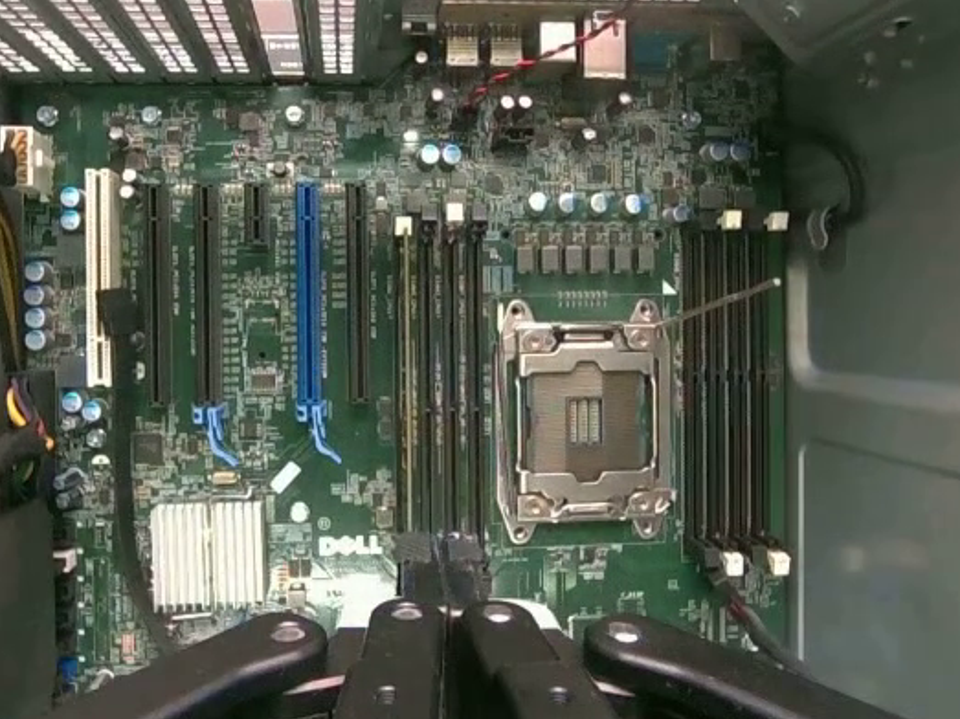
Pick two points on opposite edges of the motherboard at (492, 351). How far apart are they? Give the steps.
Physical span ~ 30.6 cm
Edges: (57, 380), (781, 333)
Span in the image = sqrt((781 - 57)**2 + (380 - 333)**2) = 726 px
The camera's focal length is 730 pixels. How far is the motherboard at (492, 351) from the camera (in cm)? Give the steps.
Depth = focal length * physical span / span in the image = 730 * 30.6 / 726 = 30.8 cm
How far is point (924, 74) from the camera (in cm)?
23.9
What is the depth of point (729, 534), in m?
0.31
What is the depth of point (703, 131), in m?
0.31
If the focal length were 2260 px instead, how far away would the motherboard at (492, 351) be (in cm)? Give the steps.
Depth = focal length * physical span / span in the image = 2260 * 30.6 / 726 = 95.3 cm
